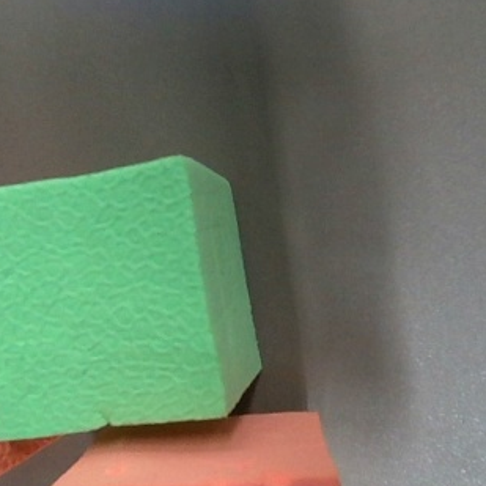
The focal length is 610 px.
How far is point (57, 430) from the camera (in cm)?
13.7
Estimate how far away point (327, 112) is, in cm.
18.6
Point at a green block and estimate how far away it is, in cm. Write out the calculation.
Pixel: (106, 282)
Edges: (86, 176), (131, 424)
Apparent span = √((131 − 86)² + (424 − 176)²) = 252 px
Actual span ≈ 5.5 cm
Depth = focal length × actual span ÷ apparent span = 610 × 5.5 ÷ 252 = 13.3 cm
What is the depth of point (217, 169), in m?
0.19
